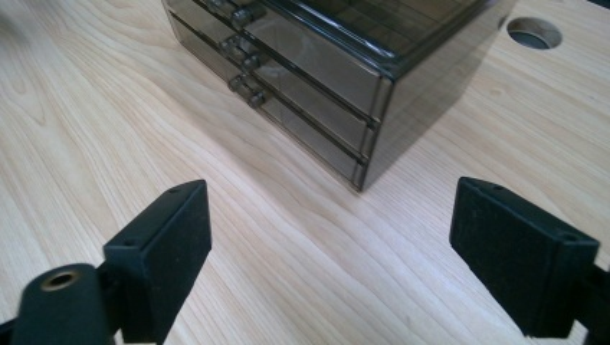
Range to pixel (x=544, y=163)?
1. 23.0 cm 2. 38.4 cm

1

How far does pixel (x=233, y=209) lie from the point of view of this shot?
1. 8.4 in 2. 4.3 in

1

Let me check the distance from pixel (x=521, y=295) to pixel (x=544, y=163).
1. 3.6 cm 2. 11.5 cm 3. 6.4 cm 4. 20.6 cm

4

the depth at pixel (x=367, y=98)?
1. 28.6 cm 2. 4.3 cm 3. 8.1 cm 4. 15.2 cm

4

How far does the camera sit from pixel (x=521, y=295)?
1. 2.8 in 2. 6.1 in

1

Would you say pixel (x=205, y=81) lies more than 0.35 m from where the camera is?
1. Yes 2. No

2

